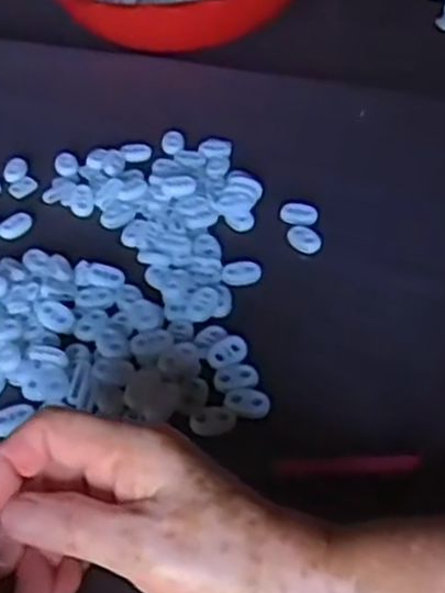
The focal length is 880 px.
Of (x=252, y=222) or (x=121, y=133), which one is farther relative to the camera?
(x=121, y=133)

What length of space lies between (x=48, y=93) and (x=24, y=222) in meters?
0.17

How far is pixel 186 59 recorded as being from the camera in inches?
27.44

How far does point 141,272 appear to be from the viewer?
50.8 cm

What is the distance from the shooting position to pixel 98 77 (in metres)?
0.69

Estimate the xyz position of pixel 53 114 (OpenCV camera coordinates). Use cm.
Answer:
(-12.8, -13.8, 65.5)

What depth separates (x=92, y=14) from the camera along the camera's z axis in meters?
0.68

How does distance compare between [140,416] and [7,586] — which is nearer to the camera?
[7,586]

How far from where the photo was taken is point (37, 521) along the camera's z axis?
1.065 feet

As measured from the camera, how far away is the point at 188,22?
665 mm

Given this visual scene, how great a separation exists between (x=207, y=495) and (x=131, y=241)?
0.25 metres

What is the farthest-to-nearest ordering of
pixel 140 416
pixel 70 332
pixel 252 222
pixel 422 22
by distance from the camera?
1. pixel 422 22
2. pixel 252 222
3. pixel 70 332
4. pixel 140 416

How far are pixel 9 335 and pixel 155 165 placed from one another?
0.18 meters

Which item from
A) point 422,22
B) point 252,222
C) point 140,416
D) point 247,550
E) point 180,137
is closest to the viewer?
point 247,550

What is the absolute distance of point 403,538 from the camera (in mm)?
322

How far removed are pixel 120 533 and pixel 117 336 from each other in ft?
0.54

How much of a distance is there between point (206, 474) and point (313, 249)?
0.23 meters

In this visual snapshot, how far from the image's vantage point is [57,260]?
1.688 ft

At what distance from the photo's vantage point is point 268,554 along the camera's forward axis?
1.011 feet

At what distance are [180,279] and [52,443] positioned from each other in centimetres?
18.7

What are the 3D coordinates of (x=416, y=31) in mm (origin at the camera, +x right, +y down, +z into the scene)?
(164, -225, 739)

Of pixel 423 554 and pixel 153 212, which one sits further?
pixel 153 212

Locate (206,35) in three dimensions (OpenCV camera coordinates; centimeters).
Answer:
(-1.3, -20.4, 67.6)
